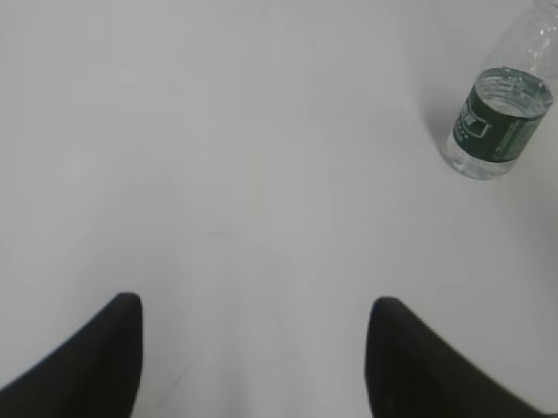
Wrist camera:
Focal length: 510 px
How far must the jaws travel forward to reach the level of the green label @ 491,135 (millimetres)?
280
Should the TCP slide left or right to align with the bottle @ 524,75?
right
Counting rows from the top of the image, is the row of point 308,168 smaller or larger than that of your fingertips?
smaller
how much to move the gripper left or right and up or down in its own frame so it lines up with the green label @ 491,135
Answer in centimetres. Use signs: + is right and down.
(17.6, 2.9)
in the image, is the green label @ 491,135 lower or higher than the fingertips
higher
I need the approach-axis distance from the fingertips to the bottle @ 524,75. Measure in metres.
0.262
